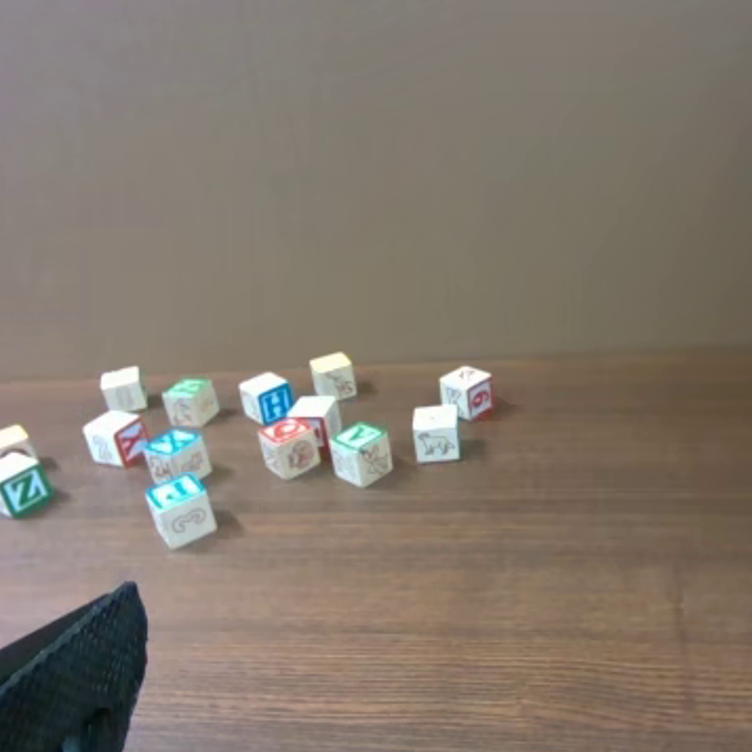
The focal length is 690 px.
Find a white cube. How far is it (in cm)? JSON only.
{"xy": [180, 504], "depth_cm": 41.0}
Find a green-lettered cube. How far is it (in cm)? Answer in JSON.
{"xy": [11, 477], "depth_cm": 45.5}
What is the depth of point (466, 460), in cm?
47.9
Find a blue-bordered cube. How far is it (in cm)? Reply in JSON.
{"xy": [175, 451], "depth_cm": 46.4}
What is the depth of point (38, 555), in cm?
42.1
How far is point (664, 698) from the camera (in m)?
0.295
